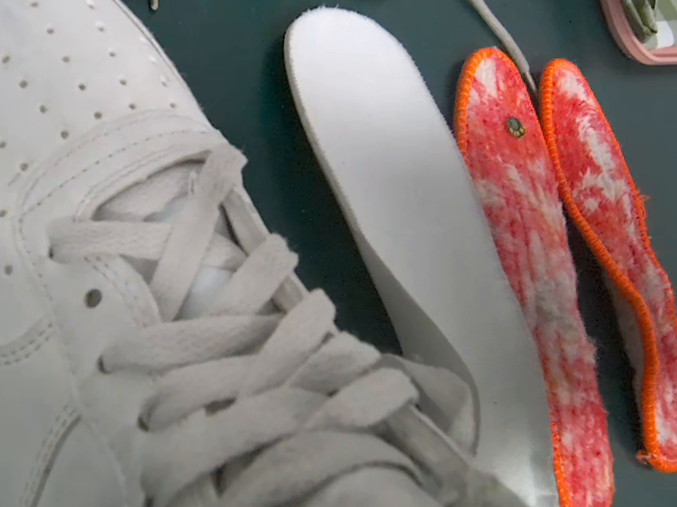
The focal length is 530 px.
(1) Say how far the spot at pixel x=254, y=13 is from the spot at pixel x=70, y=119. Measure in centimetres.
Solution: 12.8
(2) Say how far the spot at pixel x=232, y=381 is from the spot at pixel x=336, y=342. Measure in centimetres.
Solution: 2.0
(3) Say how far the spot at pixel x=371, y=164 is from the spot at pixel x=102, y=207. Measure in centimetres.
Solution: 13.2
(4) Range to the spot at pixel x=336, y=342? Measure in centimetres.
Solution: 9.6
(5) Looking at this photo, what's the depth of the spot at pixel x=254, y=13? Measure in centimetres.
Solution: 22.4
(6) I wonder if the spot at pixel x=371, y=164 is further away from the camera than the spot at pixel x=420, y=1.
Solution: no
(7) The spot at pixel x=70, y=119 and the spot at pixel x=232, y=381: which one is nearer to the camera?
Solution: spot at pixel x=232, y=381
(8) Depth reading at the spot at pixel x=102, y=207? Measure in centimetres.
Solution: 10.8
